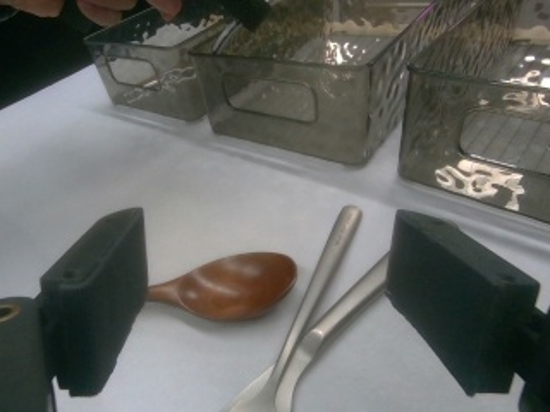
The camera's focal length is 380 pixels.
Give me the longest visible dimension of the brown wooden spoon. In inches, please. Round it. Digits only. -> 3
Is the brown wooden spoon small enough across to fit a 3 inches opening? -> yes
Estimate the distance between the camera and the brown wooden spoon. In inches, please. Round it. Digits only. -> 8
